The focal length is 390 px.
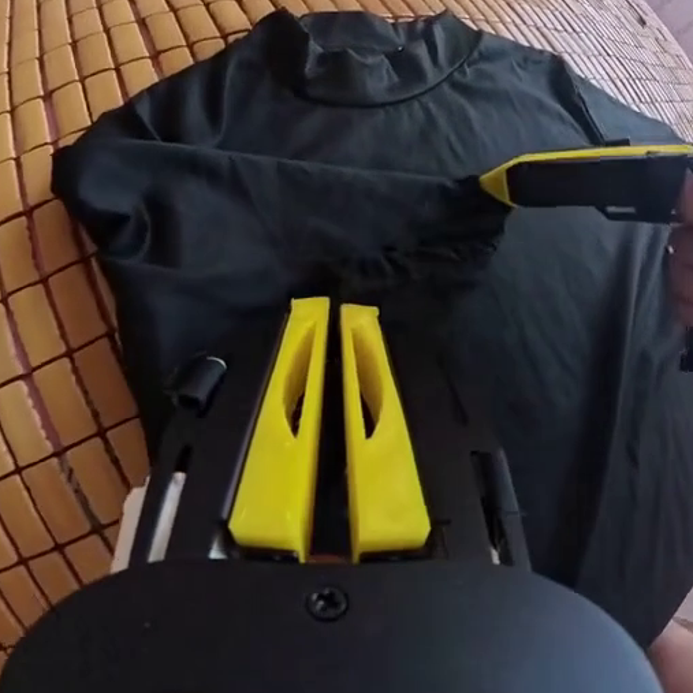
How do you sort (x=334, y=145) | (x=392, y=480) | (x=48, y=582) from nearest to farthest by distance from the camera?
(x=392, y=480)
(x=48, y=582)
(x=334, y=145)

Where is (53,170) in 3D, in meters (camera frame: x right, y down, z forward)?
(-0.157, -0.089, 0.155)

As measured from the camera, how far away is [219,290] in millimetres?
181

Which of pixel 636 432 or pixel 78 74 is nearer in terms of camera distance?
pixel 78 74

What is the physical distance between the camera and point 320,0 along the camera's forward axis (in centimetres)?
23.2

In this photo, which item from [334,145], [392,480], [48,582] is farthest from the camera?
[334,145]

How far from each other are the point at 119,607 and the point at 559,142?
39.3cm

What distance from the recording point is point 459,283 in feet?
0.747

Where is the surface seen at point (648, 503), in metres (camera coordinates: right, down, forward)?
(0.256, 0.142, 0.257)

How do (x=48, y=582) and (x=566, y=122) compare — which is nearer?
(x=48, y=582)

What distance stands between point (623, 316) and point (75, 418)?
0.380 m

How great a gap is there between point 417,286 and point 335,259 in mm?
50

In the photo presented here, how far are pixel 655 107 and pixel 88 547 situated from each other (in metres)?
0.774

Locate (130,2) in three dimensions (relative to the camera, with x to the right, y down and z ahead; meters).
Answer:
(-0.168, -0.256, 0.188)

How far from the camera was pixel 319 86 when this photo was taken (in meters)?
0.209

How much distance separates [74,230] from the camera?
17.0 centimetres

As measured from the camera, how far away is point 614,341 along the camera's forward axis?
0.856 feet

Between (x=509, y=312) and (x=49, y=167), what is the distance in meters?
0.296

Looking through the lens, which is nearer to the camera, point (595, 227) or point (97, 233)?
point (97, 233)

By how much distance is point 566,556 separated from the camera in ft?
0.742

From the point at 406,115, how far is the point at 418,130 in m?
0.014

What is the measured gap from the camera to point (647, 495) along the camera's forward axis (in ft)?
0.844

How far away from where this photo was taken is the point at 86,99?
0.572 ft
